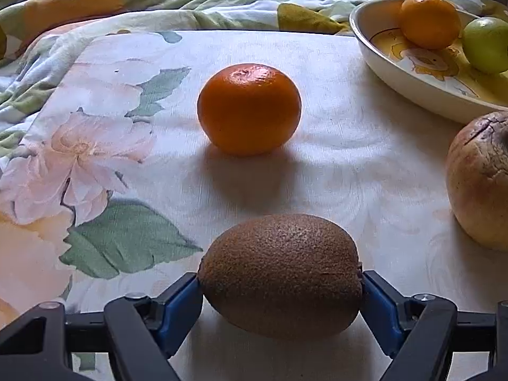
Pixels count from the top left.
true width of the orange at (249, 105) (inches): 2
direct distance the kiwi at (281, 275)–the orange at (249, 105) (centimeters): 11
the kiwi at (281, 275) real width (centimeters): 5
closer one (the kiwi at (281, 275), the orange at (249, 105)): kiwi
